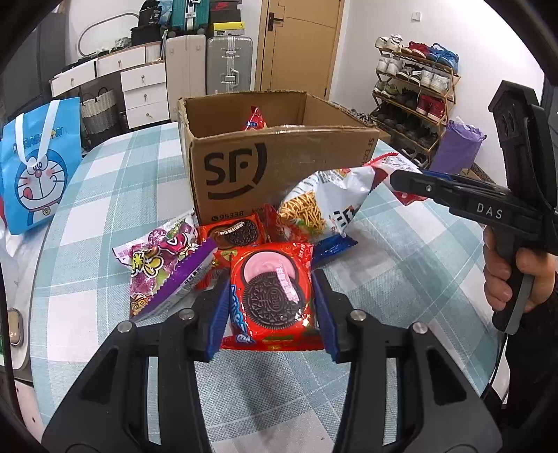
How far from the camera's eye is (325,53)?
2137 millimetres

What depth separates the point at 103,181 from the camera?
26.7 centimetres

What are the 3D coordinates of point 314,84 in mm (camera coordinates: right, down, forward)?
(554, -1775, 2434)

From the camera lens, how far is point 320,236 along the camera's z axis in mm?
152

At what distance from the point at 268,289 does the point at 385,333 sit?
0.06 metres

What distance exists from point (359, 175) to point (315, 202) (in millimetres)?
43

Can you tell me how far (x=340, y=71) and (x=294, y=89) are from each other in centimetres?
75.0

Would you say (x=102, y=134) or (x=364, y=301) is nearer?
(x=364, y=301)

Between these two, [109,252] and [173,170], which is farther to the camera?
[173,170]

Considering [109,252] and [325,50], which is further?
[325,50]

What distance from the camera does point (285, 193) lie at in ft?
0.71

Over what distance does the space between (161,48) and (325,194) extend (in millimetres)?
1841

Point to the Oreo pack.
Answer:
[274, 300]

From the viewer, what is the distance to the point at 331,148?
0.20m

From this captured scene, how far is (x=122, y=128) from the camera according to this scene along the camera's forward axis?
1440 millimetres

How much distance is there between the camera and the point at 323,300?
0.288 ft

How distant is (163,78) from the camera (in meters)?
1.24

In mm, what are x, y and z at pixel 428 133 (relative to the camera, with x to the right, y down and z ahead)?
(1236, -668, 1266)
